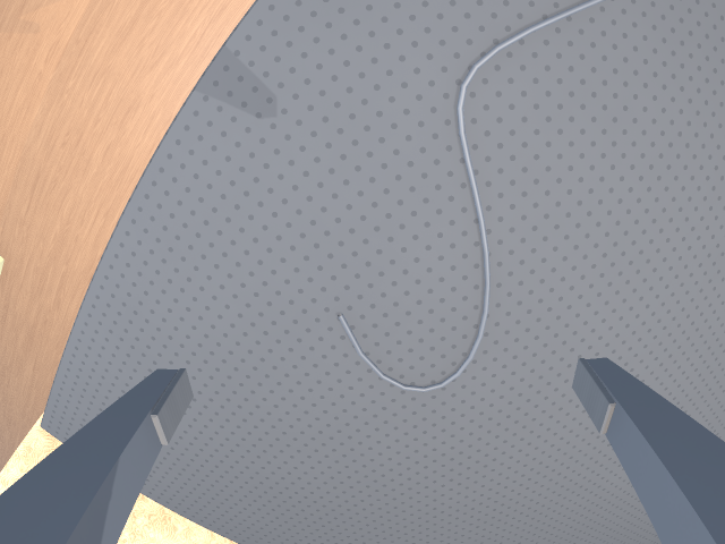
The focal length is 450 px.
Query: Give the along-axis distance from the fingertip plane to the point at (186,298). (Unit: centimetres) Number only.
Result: 17.7
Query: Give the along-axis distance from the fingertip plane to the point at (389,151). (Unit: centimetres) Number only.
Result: 17.0
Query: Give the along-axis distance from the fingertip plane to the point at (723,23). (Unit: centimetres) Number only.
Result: 16.2
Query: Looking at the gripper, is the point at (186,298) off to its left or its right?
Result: left
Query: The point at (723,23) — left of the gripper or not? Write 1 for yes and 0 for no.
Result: 0
